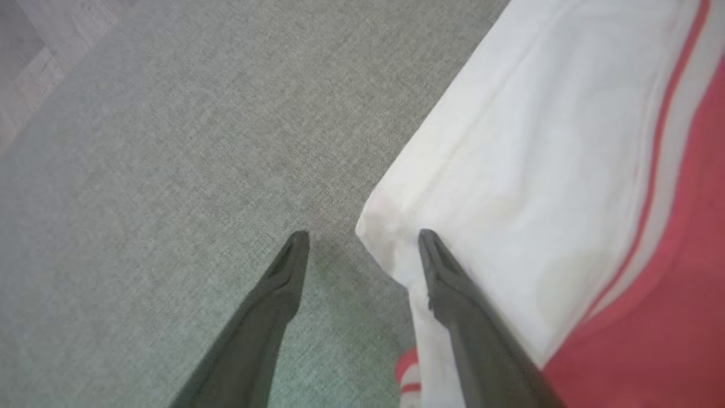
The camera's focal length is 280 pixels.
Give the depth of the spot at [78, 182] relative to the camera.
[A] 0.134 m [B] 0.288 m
A
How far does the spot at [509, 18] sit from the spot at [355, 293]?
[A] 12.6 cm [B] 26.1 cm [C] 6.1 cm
A
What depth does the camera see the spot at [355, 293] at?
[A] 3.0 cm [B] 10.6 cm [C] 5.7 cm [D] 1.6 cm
B
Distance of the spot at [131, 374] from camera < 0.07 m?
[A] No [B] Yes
A
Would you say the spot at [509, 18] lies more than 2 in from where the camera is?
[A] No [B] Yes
B
